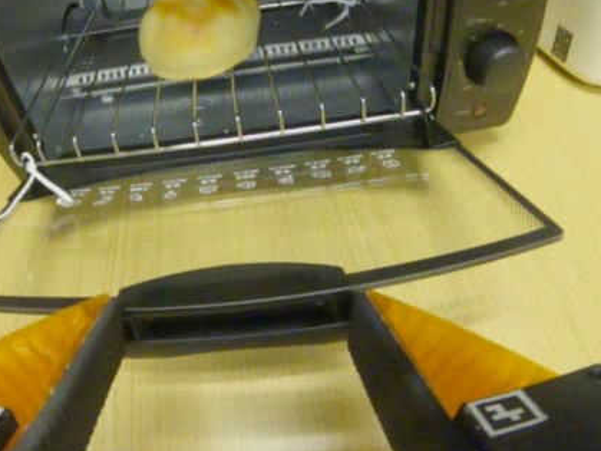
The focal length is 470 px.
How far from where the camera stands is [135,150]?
0.267 meters

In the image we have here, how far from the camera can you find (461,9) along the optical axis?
0.678 ft

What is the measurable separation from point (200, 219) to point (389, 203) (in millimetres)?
117

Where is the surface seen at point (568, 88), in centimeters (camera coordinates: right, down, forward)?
(24.4, -12.2, 35.4)

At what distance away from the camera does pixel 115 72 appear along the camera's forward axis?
30.9cm

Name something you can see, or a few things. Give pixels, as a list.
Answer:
- wire rack [223, 118]
- round golden bun [198, 29]

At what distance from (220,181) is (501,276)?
189 mm

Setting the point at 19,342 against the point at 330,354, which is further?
the point at 330,354

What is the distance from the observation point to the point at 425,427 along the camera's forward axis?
0.092 m

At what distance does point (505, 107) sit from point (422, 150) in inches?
2.66

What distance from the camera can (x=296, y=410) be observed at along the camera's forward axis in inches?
8.08

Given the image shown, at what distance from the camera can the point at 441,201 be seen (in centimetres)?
28.4

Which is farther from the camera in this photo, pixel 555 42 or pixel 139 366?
pixel 555 42

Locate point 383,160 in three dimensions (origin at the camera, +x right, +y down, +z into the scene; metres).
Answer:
(0.057, -0.049, 0.311)

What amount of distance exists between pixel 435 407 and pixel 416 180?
0.729ft

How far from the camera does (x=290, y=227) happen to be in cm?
27.9

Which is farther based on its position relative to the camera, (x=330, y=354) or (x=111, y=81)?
(x=111, y=81)

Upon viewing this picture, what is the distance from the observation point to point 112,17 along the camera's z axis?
1.158 feet
